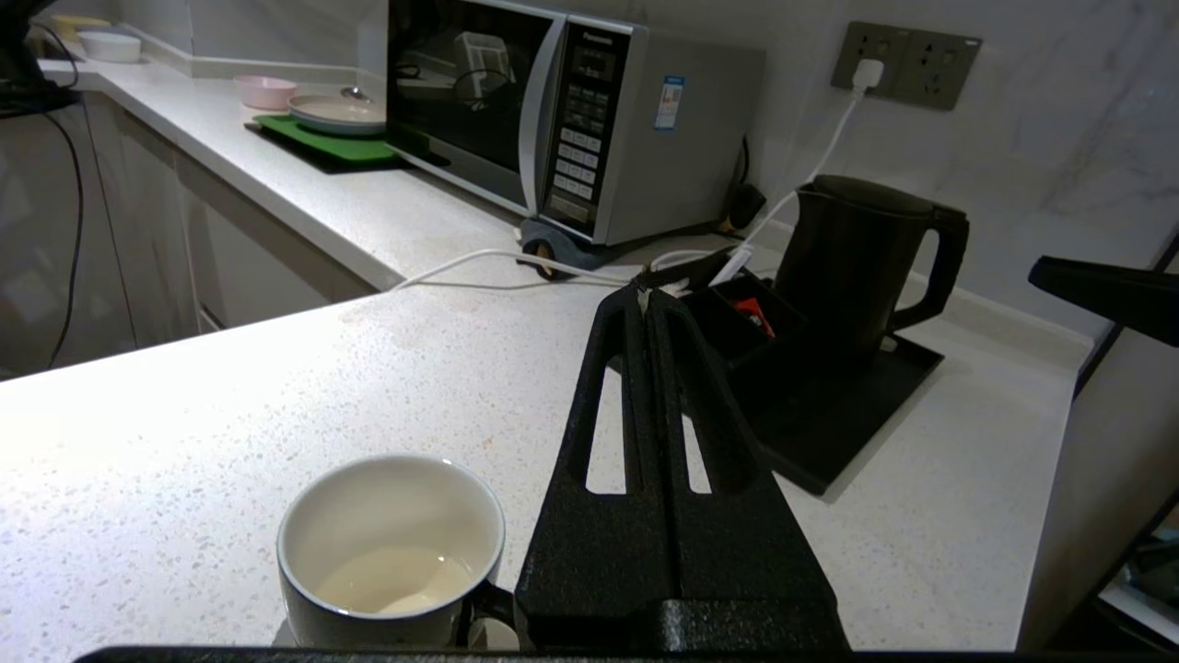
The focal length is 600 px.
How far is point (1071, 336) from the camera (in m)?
0.783
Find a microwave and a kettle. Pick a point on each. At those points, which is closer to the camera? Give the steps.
Microwave: pixel (566, 111), depth ≈ 73.3 cm
Kettle: pixel (861, 228), depth ≈ 57.4 cm
Compare the depths: 57.4 < 73.3
Closer: kettle
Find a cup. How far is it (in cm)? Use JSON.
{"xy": [391, 532], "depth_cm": 30.1}
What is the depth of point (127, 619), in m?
0.295
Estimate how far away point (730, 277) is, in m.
0.628
